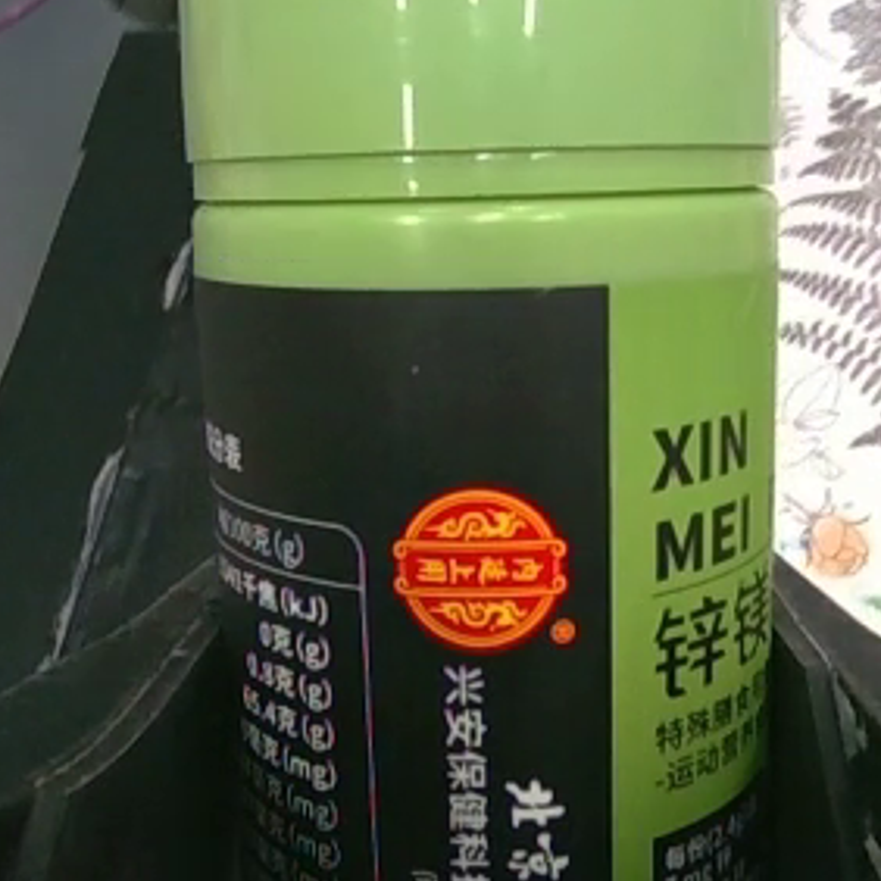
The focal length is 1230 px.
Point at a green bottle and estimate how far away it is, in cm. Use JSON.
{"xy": [479, 145], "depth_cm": 8.2}
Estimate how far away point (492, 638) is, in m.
0.088
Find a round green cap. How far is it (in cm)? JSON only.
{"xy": [426, 35], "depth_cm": 8.1}
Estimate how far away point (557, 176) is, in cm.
8.3
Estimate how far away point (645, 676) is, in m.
0.091
